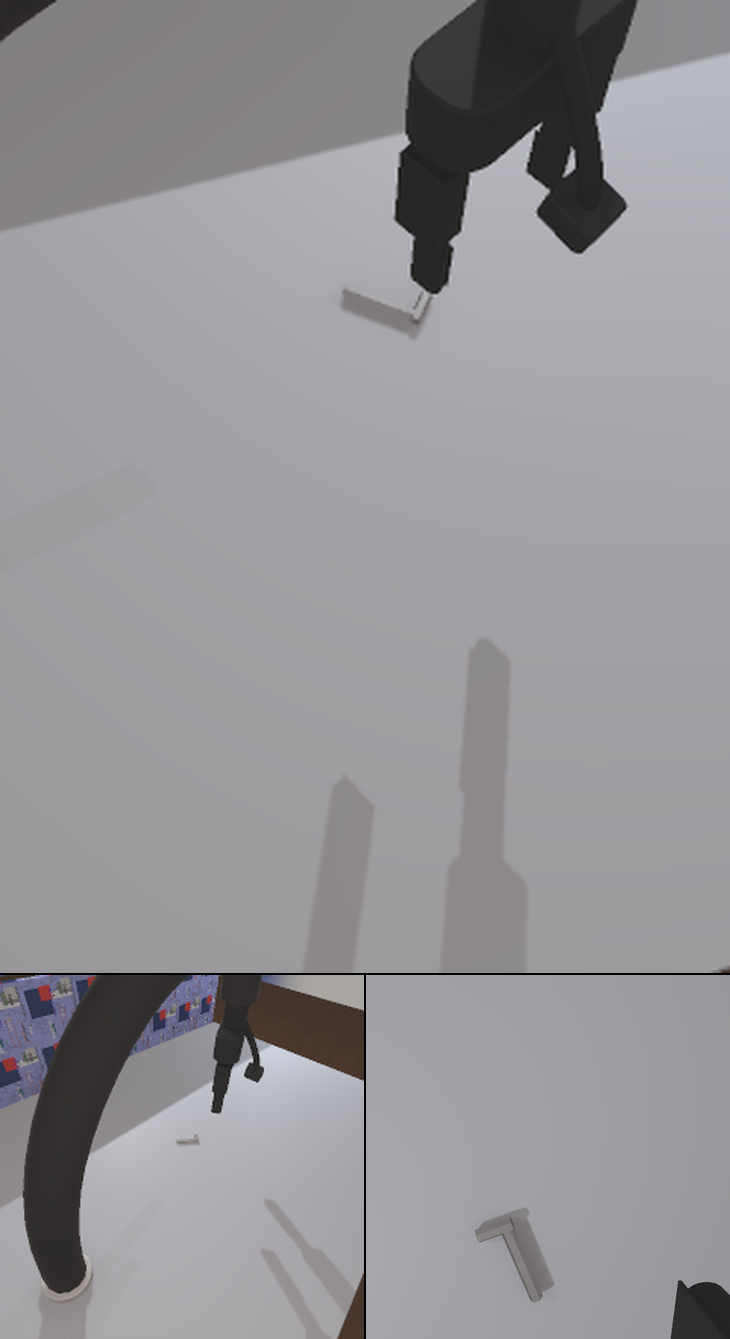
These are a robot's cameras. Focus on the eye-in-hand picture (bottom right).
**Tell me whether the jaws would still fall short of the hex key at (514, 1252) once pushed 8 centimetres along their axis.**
yes

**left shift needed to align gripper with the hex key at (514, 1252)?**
no

